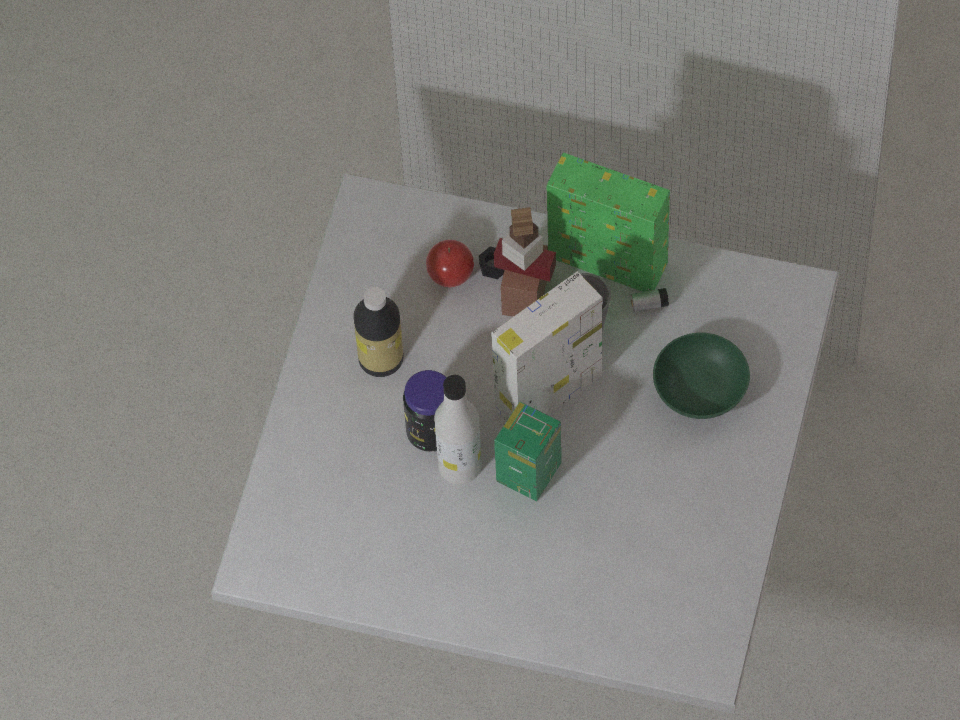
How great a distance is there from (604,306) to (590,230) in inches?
4.33

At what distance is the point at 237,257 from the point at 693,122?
981mm

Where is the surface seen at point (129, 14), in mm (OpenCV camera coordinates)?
(-607, -598, 6587)

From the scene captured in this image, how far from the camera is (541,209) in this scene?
19.798 ft

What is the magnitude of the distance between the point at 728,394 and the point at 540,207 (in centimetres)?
82.7

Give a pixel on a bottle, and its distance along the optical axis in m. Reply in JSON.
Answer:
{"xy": [378, 334], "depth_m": 5.230}

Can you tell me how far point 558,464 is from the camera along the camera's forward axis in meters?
5.25

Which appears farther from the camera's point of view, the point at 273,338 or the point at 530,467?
the point at 273,338

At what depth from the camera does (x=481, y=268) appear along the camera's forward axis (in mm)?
5402

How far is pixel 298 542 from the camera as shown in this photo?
205.16 inches

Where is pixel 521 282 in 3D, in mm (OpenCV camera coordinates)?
(58, -108, 5311)

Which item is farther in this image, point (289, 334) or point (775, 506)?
point (289, 334)

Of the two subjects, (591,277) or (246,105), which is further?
(246,105)

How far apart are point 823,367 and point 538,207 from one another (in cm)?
56.1

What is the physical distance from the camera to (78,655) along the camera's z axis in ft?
19.66

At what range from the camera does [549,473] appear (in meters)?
5.22

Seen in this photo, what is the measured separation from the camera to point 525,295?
17.440 ft

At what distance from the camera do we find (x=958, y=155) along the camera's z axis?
6.40 metres
